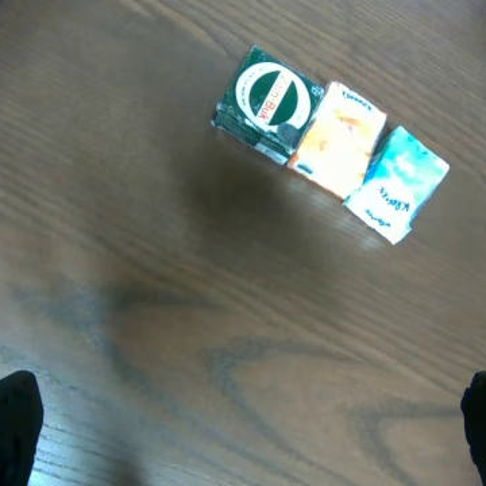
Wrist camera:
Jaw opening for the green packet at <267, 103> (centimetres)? 6.0 centimetres.
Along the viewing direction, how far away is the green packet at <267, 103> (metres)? 0.306 metres.
